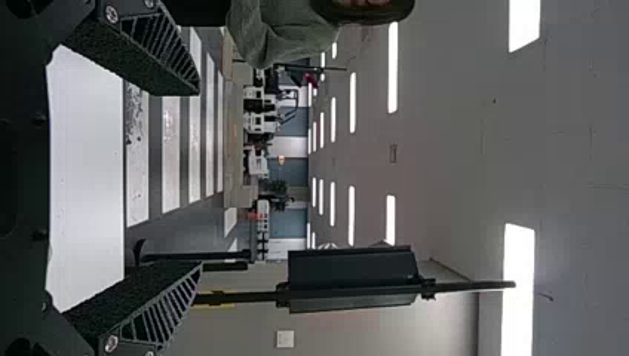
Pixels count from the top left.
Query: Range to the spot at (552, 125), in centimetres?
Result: 185.2 cm
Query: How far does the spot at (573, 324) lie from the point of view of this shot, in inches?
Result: 67.2 in
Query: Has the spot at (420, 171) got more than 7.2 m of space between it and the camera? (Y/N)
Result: N
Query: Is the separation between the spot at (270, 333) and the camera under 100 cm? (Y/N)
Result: N
